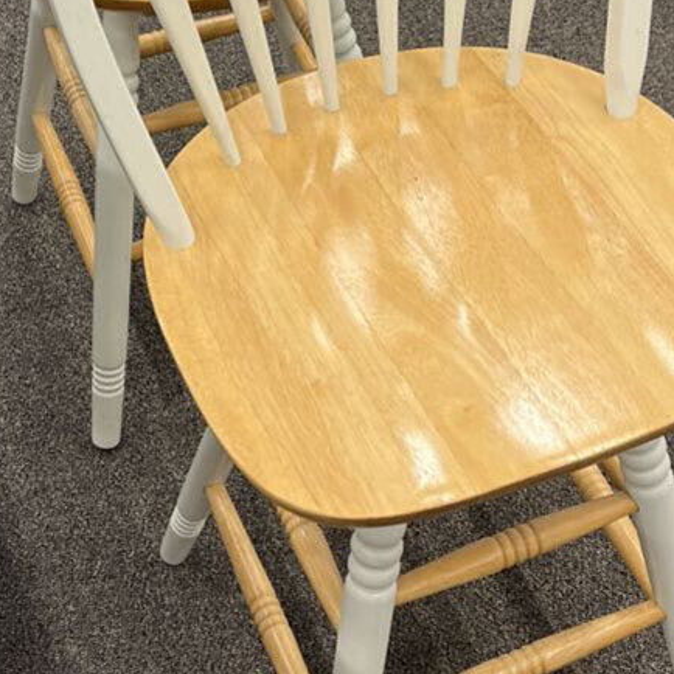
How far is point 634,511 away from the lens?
1.20m

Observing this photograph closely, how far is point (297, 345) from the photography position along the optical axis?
1040mm

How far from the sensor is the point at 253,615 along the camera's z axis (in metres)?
1.33

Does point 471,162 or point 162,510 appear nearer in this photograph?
point 471,162

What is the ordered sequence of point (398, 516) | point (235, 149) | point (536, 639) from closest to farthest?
point (398, 516) → point (235, 149) → point (536, 639)

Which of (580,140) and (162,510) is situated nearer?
(580,140)

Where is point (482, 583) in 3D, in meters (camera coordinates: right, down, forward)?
(0.14, 0.24, 1.53)

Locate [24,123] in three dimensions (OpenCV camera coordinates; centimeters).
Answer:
(-35, -24, 169)

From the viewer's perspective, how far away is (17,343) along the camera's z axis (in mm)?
1717

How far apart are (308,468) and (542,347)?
19cm

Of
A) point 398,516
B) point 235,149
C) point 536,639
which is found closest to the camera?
point 398,516

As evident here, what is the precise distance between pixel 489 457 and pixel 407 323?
4.9 inches

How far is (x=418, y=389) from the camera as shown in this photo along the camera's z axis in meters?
1.01

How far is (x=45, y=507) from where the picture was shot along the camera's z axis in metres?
1.59

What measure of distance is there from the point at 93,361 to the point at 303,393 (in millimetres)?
567

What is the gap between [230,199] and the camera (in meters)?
1.13

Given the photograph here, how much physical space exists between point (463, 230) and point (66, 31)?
329 millimetres

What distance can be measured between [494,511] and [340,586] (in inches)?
15.0

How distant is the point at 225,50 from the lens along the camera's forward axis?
2.02 meters

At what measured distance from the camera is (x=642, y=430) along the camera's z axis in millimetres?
996

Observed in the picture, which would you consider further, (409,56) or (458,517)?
(458,517)

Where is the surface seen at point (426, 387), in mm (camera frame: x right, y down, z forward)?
(60, 33, 1015)

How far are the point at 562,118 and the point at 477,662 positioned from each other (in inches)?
22.5
